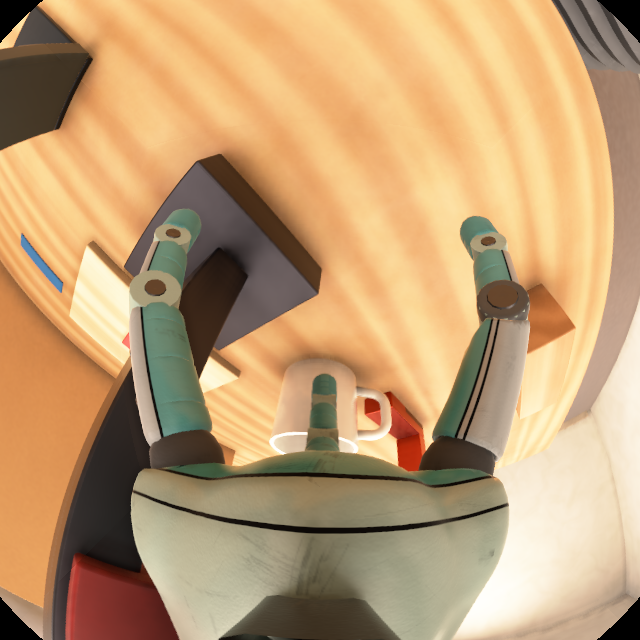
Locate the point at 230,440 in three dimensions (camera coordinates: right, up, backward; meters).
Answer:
(-0.201, -0.271, -0.505)

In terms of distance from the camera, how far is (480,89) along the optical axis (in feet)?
0.303

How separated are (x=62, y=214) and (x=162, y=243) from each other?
0.256 meters

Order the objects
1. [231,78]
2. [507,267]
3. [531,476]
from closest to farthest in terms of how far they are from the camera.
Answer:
[507,267] < [231,78] < [531,476]

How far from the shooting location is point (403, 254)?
18.6cm

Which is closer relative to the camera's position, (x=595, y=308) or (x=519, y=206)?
(x=519, y=206)

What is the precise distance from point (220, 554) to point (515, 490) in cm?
413.4

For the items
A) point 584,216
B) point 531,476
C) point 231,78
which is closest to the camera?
point 231,78

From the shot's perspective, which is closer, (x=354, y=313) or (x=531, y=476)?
(x=354, y=313)

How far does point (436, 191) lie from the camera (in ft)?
0.490

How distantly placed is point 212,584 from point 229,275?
152 millimetres

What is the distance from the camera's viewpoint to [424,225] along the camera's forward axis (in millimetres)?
168

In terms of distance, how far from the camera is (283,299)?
181 mm

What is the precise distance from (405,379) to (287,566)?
301 millimetres

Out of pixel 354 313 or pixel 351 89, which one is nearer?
pixel 351 89

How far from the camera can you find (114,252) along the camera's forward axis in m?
0.197

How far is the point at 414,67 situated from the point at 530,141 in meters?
0.099

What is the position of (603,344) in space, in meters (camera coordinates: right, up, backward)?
(2.409, -0.208, -1.184)

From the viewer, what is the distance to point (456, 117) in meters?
0.111

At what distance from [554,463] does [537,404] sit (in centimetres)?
390.9

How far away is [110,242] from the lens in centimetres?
18.9

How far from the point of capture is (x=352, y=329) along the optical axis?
24.4 cm

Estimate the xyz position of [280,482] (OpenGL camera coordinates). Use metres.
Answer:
(-0.005, -0.019, -0.026)
